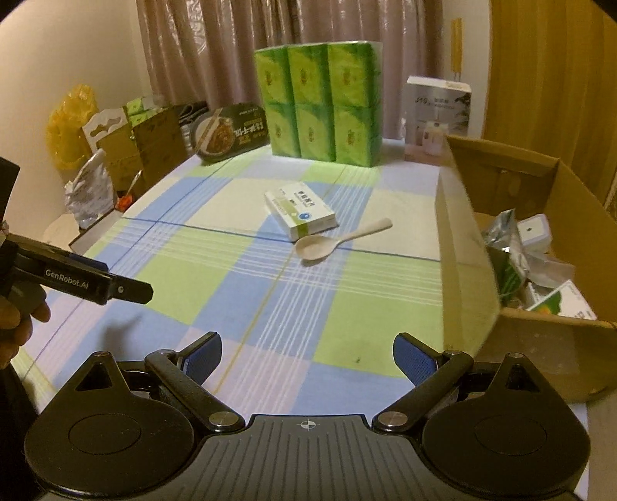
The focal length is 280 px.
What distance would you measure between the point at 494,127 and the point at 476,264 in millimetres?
611

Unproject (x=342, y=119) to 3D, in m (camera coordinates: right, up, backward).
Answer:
(0.069, 0.287, -0.506)

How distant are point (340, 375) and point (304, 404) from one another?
0.043m

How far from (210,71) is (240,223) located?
1485mm

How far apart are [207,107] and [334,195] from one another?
1451 mm

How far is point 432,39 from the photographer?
0.962 meters

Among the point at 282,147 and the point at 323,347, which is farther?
the point at 282,147

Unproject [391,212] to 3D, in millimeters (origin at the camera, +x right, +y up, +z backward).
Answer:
(133, 85, -434)

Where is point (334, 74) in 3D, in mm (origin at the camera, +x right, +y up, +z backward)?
(51, 355, -447)

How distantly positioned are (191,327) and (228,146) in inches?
19.61

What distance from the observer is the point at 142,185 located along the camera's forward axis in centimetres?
110.6

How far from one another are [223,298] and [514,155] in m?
0.456

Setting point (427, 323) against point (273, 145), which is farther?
point (273, 145)

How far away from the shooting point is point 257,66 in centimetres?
49.3

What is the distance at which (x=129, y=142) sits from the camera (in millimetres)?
995

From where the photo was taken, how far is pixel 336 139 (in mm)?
545

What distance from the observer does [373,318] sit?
0.973 ft

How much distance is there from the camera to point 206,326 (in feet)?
1.003

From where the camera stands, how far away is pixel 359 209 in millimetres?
445

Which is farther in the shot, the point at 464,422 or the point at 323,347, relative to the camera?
the point at 323,347

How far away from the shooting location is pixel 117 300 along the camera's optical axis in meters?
0.343

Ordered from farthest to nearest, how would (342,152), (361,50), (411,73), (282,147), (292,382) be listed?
(411,73), (282,147), (342,152), (361,50), (292,382)

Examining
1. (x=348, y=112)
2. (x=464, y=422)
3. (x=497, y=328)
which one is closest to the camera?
(x=464, y=422)
